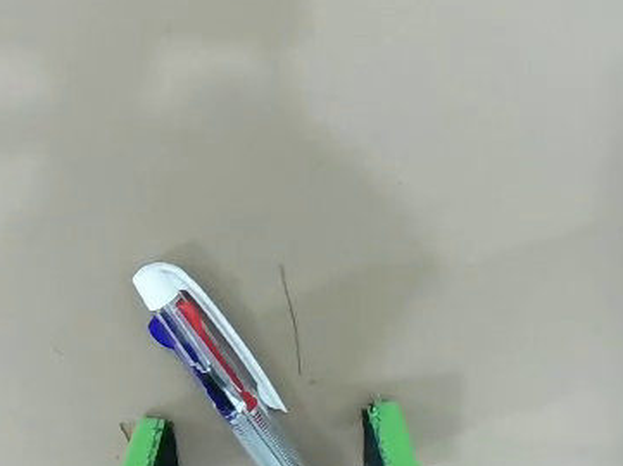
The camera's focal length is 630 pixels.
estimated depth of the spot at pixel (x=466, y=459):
16.1 centimetres
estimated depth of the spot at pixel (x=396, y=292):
14.5 centimetres
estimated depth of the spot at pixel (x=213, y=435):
14.9 centimetres
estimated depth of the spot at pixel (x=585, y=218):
14.7 centimetres
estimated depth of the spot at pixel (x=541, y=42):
13.4 centimetres
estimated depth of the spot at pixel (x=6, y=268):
13.2 centimetres
